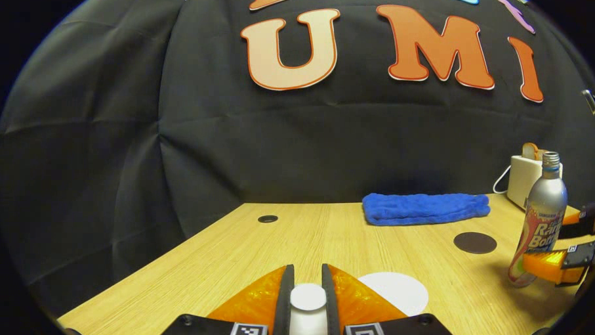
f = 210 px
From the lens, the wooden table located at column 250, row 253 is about 14.4 in away.
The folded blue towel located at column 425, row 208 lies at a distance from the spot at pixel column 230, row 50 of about 30.6 in.
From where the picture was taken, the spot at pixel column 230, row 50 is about 22.3 in away.
